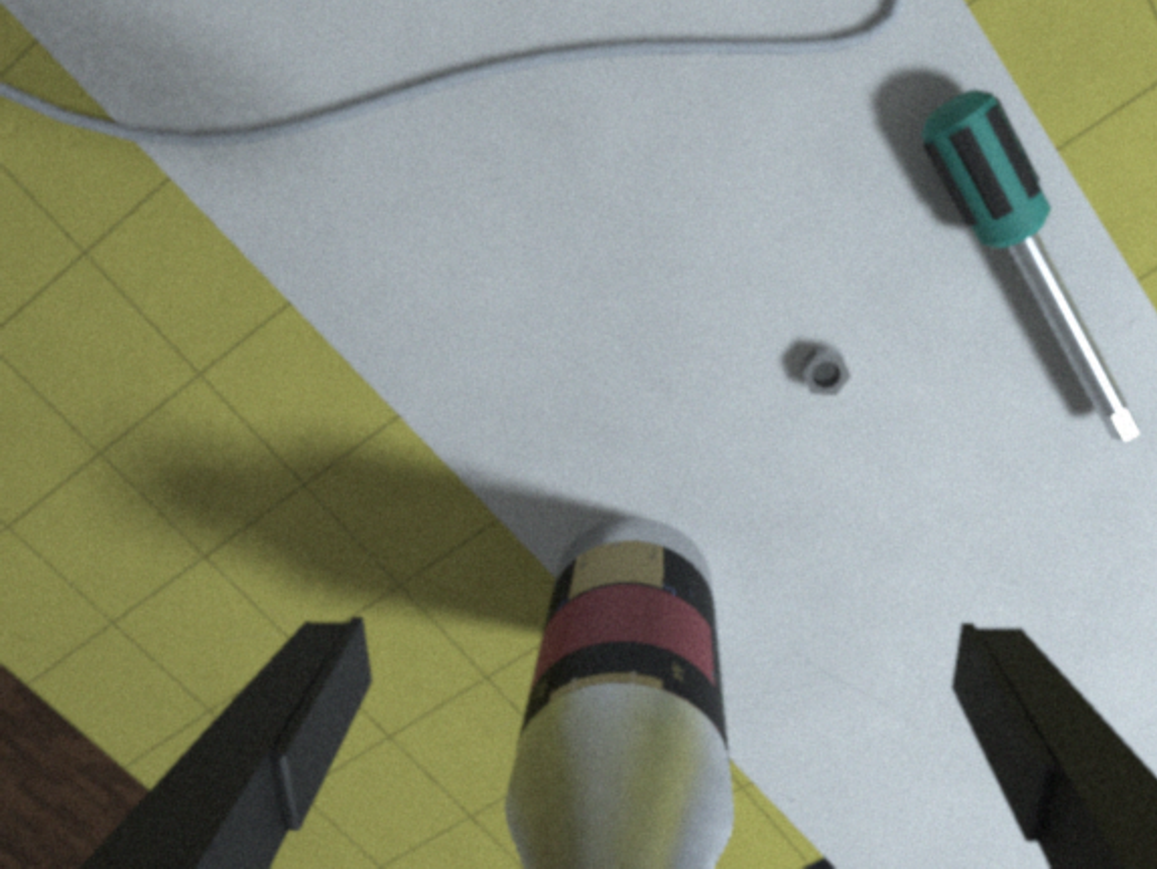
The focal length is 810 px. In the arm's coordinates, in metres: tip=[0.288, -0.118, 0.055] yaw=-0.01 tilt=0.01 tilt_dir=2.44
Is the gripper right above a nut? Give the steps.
Nut: pixel (827, 384)
Where the gripper would land: (663, 336)
Error right in the picture ≈ 0.050 m
Error up in the picture ≈ -0.013 m
Picture right, in the arm's axes = (cos(yaw), sin(yaw)) = (cos(-0.01), sin(-0.01)) = (1.000, -0.010)
Picture up, in the arm's axes = (-sin(yaw), cos(yaw)) = (0.010, 1.000)
Move = error right * picture right + error up * picture up = 0.050 * (1.000, -0.010) + (-0.013) * (0.010, 1.000) = (0.050, -0.013) m
Target = tip + move = (0.288, -0.118) + (0.050, -0.013) = (0.338, -0.131) m
Length of the move = sqrt(0.050^2 + (-0.013)^2) = 0.052 m
Lined up (within 0.02 m)? 0.052 >= 0.02, so no
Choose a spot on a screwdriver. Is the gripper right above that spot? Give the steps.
Screwdriver: pixel (1012, 220)
Where the gripper would land: (663, 336)
Error right in the picture ≈ 0.092 m
Error up in the picture ≈ 0.038 m
Picture right, in the arm's axes = (cos(yaw), sin(yaw)) = (cos(-0.01), sin(-0.01)) = (1.000, -0.010)
Picture up, in the arm's axes = (-sin(yaw), cos(yaw)) = (0.010, 1.000)
Move = error right * picture right + error up * picture up = 0.092 * (1.000, -0.010) + 0.038 * (0.010, 1.000) = (0.092, 0.037) m
Target = tip + move = (0.288, -0.118) + (0.092, 0.037) = (0.380, -0.081) m
Length of the move = sqrt(0.092^2 + 0.037^2) = 0.099 m
Lined up (within 0.02 m)? 0.099 >= 0.02, so no
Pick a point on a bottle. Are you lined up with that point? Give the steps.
Bottle: pixel (625, 710)
Where the gripper would land: (663, 336)
Error right in the picture ≈ -0.008 m
Error up in the picture ≈ -0.062 m
Picture right, in the arm's axes = (cos(yaw), sin(yaw)) = (cos(-0.01), sin(-0.01)) = (1.000, -0.010)
Picture up, in the arm's axes = (-sin(yaw), cos(yaw)) = (0.010, 1.000)
Move = error right * picture right + error up * picture up = -0.008 * (1.000, -0.010) + (-0.062) * (0.010, 1.000) = (-0.009, -0.062) m
Target = tip + move = (0.288, -0.118) + (-0.009, -0.062) = (0.279, -0.180) m
Length of the move = sqrt((-0.009)^2 + (-0.062)^2) = 0.063 m
Lined up (within 0.02 m)? 0.063 >= 0.02, so no
